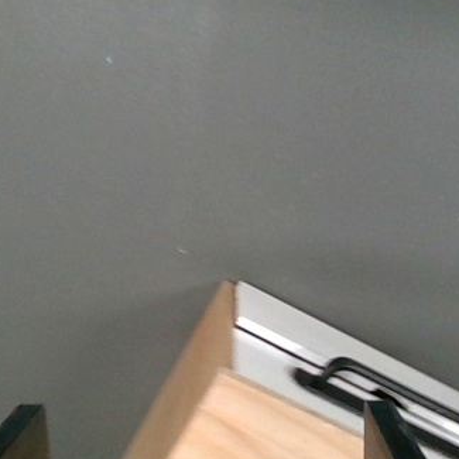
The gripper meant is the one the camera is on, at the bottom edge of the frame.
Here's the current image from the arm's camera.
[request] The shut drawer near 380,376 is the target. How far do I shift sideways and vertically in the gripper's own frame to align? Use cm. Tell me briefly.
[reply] Shift 12.2 centimeters to the right and 8.0 centimeters down.
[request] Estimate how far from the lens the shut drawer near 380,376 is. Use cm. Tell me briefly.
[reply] 44.6 centimeters or so.
